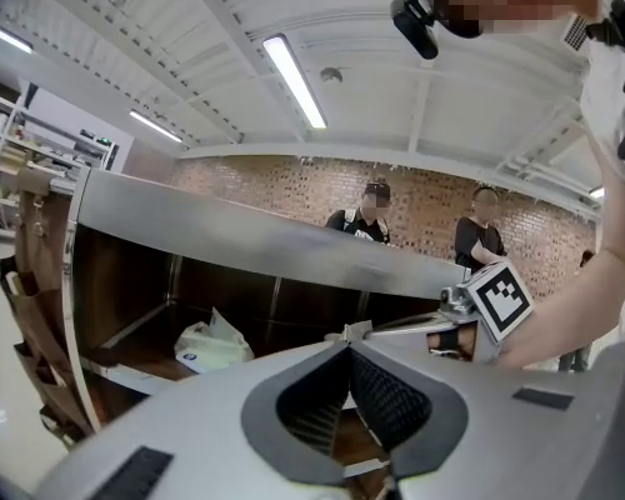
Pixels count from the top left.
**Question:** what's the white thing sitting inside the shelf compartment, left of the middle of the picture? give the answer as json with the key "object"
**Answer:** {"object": "white pack of tissues"}

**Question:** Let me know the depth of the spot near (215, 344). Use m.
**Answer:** 0.32

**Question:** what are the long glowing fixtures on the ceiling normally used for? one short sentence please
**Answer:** they're used to light up the room.

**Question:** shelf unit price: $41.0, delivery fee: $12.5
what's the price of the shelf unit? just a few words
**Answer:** it's $41.0

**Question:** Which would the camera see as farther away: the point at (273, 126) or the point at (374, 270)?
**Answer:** point at (273, 126)

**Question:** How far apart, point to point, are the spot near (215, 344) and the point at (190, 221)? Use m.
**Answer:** 0.24

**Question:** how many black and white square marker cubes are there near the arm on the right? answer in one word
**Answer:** one

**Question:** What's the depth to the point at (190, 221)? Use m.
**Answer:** 0.21

